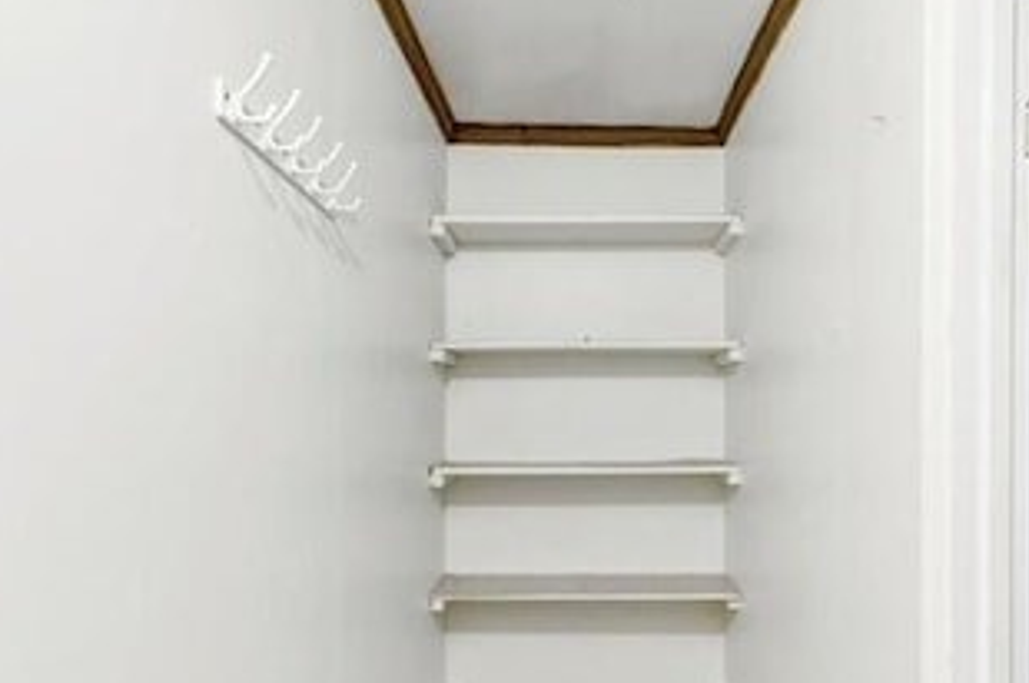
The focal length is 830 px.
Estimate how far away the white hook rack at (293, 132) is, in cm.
125.3
